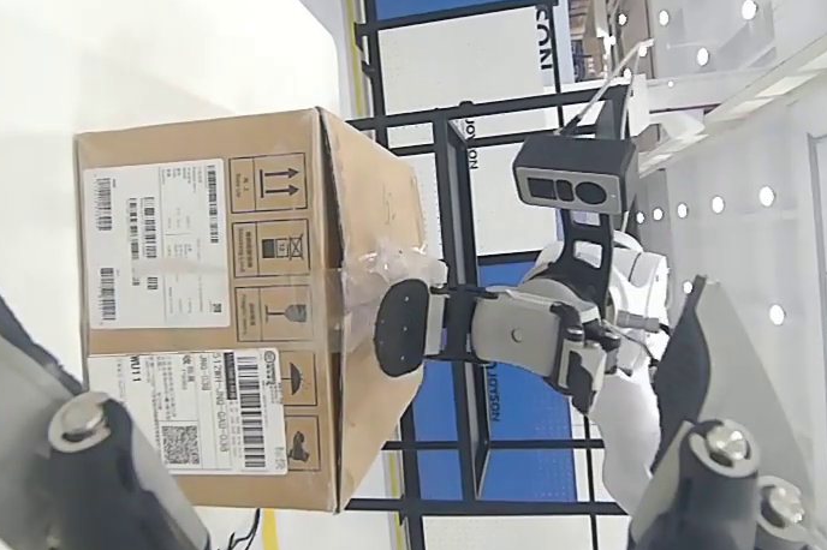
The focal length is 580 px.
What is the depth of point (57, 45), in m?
0.347
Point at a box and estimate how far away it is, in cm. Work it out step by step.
Location: (225, 237)
Opposite edges: (246, 117), (261, 505)
Span in pixels = √((261 − 246)² + (505 − 117)²) = 388 px
Real span ≈ 23.0 cm
Depth = focal length × real span / span in pixels = 580 × 23.0 / 388 = 34.4 cm
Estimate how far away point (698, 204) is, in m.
5.886
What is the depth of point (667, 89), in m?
4.712
